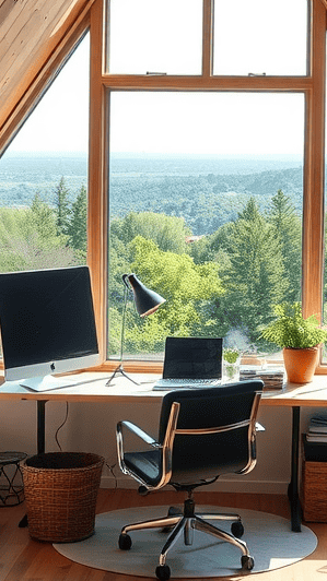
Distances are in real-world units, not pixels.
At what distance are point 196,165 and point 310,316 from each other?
109 centimetres

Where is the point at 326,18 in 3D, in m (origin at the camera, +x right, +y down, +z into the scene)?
(0.93, -1.55, 5.47)

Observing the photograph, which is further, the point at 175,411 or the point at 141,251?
the point at 141,251

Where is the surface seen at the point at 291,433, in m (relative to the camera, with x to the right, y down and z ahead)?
(0.71, 0.79, 5.53)

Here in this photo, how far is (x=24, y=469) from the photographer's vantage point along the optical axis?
4863 mm

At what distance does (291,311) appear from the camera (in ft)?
18.4

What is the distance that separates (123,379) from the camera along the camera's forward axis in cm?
536

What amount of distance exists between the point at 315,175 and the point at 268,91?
56cm

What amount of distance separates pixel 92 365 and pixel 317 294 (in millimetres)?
1390

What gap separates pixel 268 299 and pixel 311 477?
3.50 feet

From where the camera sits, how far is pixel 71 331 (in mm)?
5104

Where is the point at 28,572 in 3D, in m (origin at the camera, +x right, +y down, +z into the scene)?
(-0.60, 1.26, 4.48)

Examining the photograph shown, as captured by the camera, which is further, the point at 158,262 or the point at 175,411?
the point at 158,262

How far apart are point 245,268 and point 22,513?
1.83 m

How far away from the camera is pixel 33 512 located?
15.9ft

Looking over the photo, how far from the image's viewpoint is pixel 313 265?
5.63m

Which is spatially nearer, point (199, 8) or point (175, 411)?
point (175, 411)

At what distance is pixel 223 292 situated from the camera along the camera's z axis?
5672 mm

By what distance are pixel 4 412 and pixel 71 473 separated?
39.8 inches

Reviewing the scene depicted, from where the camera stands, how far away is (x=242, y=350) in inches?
225

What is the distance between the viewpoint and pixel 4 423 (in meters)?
5.65
